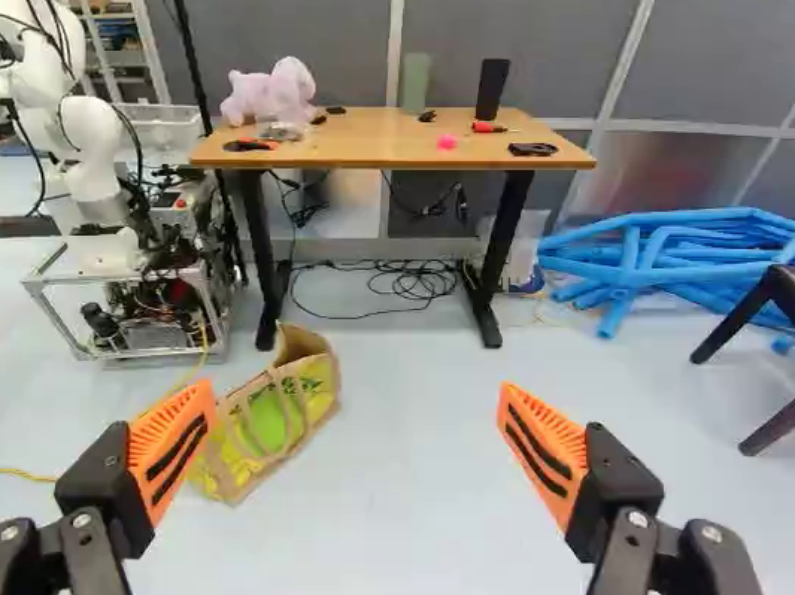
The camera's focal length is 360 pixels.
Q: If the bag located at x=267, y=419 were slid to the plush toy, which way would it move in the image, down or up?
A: up
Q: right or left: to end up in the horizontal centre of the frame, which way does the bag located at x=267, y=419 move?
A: right
